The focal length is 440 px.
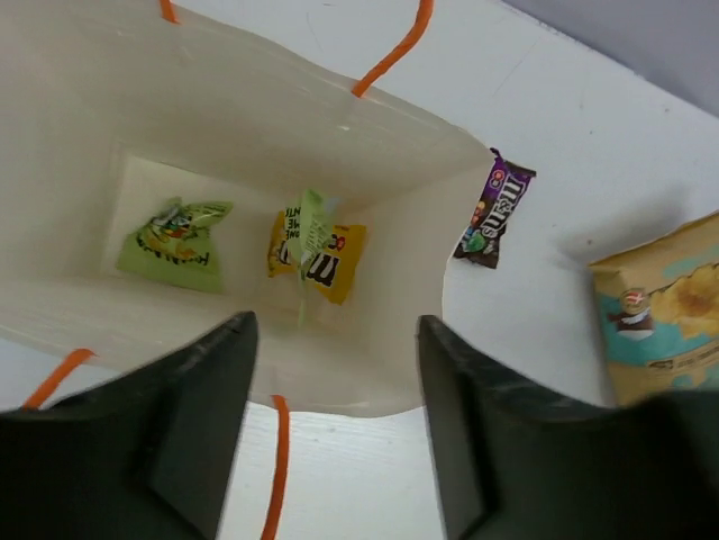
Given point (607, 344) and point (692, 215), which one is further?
point (692, 215)

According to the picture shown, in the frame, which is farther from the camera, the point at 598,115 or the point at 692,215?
the point at 692,215

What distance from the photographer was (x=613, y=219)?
542mm

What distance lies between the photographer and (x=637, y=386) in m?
0.507

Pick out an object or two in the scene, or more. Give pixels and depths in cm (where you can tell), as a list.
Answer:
- yellow packet (331,257)
- green packet (174,242): 39.7 cm
- purple candy bar (494,212): 46.6 cm
- chip bag (663,315): 47.4 cm

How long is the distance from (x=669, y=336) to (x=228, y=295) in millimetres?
470

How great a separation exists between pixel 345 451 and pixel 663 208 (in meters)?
0.500

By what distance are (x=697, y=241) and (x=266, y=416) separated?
505 millimetres

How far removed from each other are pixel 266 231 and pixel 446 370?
348 mm

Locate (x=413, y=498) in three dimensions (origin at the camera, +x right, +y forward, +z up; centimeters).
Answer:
(6.9, 48.3, -24.7)

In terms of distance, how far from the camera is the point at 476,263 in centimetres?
49.4

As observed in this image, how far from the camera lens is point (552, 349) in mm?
524

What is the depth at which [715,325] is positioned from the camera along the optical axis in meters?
0.487

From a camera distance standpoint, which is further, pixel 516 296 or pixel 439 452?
pixel 516 296

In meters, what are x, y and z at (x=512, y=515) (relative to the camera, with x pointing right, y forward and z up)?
(0.024, 0.066, -0.036)

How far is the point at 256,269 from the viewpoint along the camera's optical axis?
425mm

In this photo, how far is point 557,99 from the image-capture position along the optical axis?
515mm

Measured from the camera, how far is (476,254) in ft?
1.574
